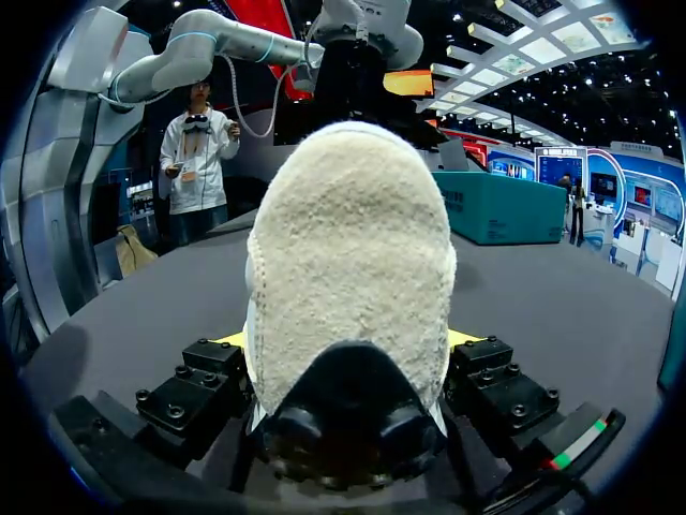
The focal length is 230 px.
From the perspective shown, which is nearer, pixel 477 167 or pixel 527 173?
pixel 477 167

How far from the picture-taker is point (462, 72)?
406.9 centimetres

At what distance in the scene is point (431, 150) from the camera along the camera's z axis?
8.062ft

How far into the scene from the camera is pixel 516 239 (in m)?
0.386

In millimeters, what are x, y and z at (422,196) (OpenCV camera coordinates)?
(22, -15, 64)

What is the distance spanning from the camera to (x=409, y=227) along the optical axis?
63 millimetres

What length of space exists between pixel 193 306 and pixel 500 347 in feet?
0.828

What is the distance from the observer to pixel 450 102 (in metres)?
5.283

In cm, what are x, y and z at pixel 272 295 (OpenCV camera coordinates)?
(-2.1, 1.4, 6.1)

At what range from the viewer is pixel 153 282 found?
0.227 meters

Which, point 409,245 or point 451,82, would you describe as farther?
point 451,82

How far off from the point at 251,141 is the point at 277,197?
9.320 feet

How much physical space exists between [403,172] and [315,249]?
0.110 feet

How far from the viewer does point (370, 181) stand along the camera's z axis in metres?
0.061

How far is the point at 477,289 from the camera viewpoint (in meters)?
0.229

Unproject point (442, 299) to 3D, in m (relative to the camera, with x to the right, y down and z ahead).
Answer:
(0.028, 0.016, 0.062)

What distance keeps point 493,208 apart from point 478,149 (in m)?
6.697

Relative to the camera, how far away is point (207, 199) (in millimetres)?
1223

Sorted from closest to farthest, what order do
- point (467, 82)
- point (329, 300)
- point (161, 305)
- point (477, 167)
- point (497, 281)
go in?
point (329, 300) < point (161, 305) < point (497, 281) < point (477, 167) < point (467, 82)

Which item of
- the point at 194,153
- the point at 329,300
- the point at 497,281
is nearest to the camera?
the point at 329,300

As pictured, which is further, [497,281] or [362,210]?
[497,281]

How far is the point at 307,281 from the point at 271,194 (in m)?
0.028

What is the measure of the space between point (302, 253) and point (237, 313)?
0.547ft
